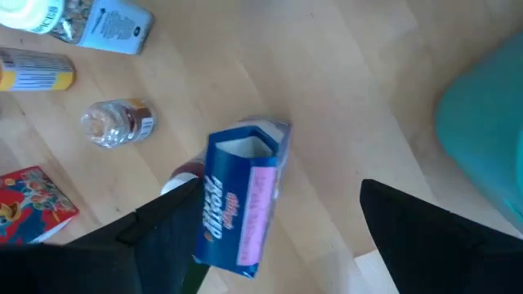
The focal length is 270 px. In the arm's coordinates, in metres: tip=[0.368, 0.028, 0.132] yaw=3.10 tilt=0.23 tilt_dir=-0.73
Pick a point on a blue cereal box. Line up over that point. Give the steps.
Blue cereal box: pixel (248, 148)
Where the gripper would land: (300, 133)
Offset right in the picture ~ -0.022 m
Offset up in the picture ~ 0.012 m, after correcting for the viewing angle (in raw pixels, the point is below the landing spot)
Picture right, in the arm's axes = (cos(yaw), sin(yaw)) = (cos(3.10), sin(3.10)) = (-0.999, 0.042)
Picture up, in the arm's axes = (-sin(yaw), cos(yaw)) = (-0.042, -0.999)
Move = offset right * picture right + offset up * picture up = -0.022 * (-0.999, 0.042) + 0.012 * (-0.042, -0.999) = (0.021, -0.013) m
New position = tip + move = (0.368, 0.028) + (0.021, -0.013) = (0.389, 0.015) m
Length of the move = sqrt(0.021**2 + (-0.013)**2) = 0.025 m
Already lined up (within 0.02 m)? 0.025 >= 0.02, so no
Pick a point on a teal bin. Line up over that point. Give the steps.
Teal bin: pixel (480, 107)
Where the gripper would land: (300, 133)
Offset right in the picture ~ 0.108 m
Offset up in the picture ~ 0.031 m
Picture right, in the arm's axes = (cos(yaw), sin(yaw)) = (cos(3.10), sin(3.10)) = (-0.999, 0.042)
Picture up, in the arm's axes = (-sin(yaw), cos(yaw)) = (-0.042, -0.999)
Move = offset right * picture right + offset up * picture up = 0.108 * (-0.999, 0.042) + 0.031 * (-0.042, -0.999) = (-0.109, -0.026) m
New position = tip + move = (0.368, 0.028) + (-0.109, -0.026) = (0.259, 0.002) m
Length of the move = sqrt((-0.109)**2 + (-0.026)**2) = 0.112 m
Already lined up (within 0.02 m)? 0.112 >= 0.02, so no
